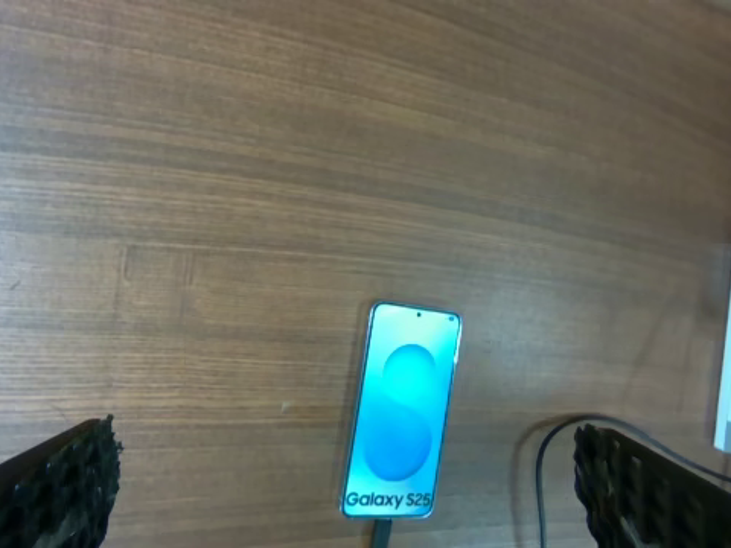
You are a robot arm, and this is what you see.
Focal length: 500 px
Input: Given 40in, is the spot at pixel (705, 156) nearer the camera than that?
A. Yes
B. No
Output: A
Input: Work out how far the spot at pixel (361, 223) is from the camera's viewpoint.
A. 13.3in
B. 24.8in
Output: A
Input: Would the spot at pixel (710, 61) be farther from the viewpoint than the spot at pixel (261, 57)?
A. Yes
B. No
Output: A
Input: Which of the spot at pixel (670, 519) or the spot at pixel (227, 465) is the shorter distance from the camera?
A. the spot at pixel (670, 519)
B. the spot at pixel (227, 465)
Output: A
Input: The spot at pixel (611, 180) — depth?
A. 61.3in
B. 32.0in
C. 117.6in
D. 16.7in
Output: D
Input: What distance separates the spot at pixel (670, 519) from the spot at pixel (710, 61)?
A. 14.1in
B. 21.4in
C. 49.7in
D. 32.6in
Output: B
